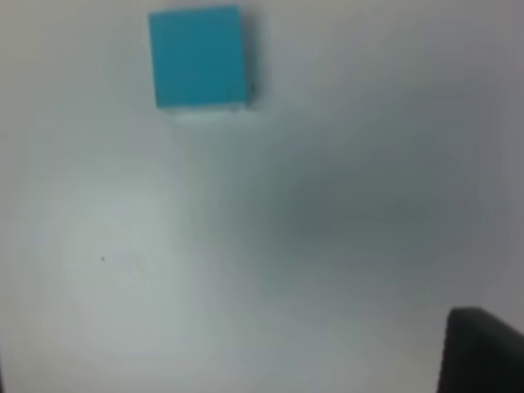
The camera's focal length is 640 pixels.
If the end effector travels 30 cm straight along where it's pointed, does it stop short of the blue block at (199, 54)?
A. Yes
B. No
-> B
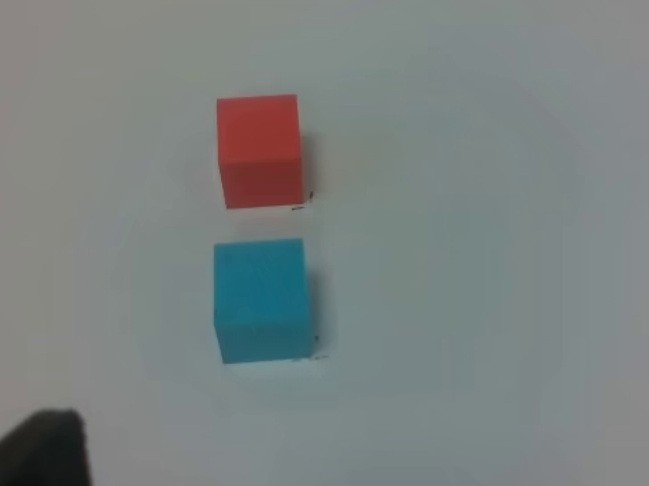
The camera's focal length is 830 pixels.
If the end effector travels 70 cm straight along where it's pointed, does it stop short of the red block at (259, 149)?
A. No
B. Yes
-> A
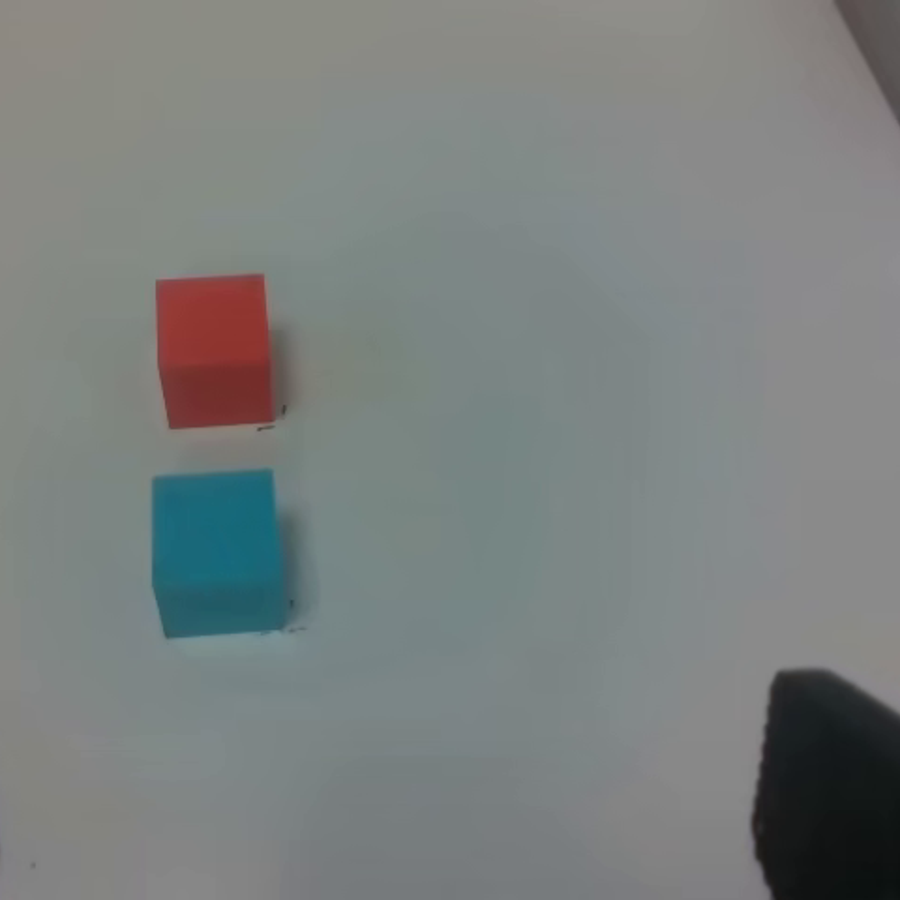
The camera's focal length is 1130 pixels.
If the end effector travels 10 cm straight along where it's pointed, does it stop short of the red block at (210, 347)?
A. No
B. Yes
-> B
